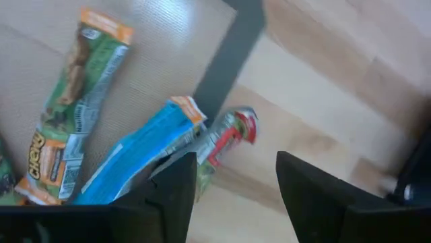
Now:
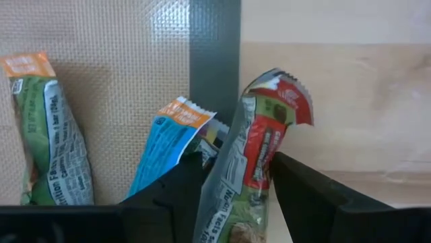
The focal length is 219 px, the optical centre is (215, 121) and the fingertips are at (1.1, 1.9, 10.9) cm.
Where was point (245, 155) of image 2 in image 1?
[215, 144]
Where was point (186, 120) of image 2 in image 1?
[188, 113]
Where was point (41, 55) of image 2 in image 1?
[128, 30]
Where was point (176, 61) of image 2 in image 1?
[195, 70]
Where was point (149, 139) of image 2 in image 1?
[161, 112]
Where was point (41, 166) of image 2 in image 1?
[84, 92]
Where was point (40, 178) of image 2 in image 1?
[76, 99]
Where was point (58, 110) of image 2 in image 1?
[115, 64]
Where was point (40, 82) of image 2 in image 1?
[114, 42]
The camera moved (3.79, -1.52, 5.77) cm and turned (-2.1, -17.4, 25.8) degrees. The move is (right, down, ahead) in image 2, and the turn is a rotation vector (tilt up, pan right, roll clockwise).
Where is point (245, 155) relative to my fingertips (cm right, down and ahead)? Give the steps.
Same point in image 1: (215, 144)
Lens distortion: small
Without the rotation = (215, 144) rotated by (2.1, 17.4, -25.8) degrees = (290, 119)
Parallax in x = 290 − 245 = 45 px
Pixels from centre = 290 − 215 = 75 px
Depth = (focal length × move right − pixels from centre × move ahead) / parallax = (219 × 3.79 − 75 × 5.77) / 45 = (830.01 − 432.75) / 45 = 397.26 / 45 = 8.8 cm
Right of the camera = (x − centre x) × depth / focal length = (245 − 215) × 8.8 / 219 = 1.2 cm
Down from the camera = (y − centre y) × depth / focal length = (155 − 121) × 8.8 / 219 = 1.4 cm
From the fingertips = (right, down, depth) − fingertips = (1.2, 1.4, 8.8) − (1.1, 1.9, 10.9) = (0.1, -0.5, -2.1) cm
Between the fingers? maybe
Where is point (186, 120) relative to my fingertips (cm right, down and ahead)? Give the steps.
Same point in image 1: (188, 113)
Lens distortion: small
Without the rotation = (188, 113) rotated by (2.1, 17.4, -25.8) degrees = (250, 103)
Parallax in x = 250 − 186 = 64 px
Pixels from centre = 250 − 215 = 35 px
Depth = (focal length × move right − pixels from centre × move ahead) / parallax = (219 × 3.79 − 35 × 5.77) / 64 = (830.01 − 201.95) / 64 = 628.06 / 64 = 9.8 cm
Right of the camera = (x − centre x) × depth / focal length = (186 − 215) × 9.8 / 219 = -1.3 cm
Down from the camera = (y − centre y) × depth / focal length = (120 − 121) × 9.8 / 219 = 0.0 cm
From the fingertips = (right, down, depth) − fingertips = (-1.3, 0.0, 9.8) − (1.1, 1.9, 10.9) = (-2.4, -1.9, -1.1) cm
Between the fingers? no
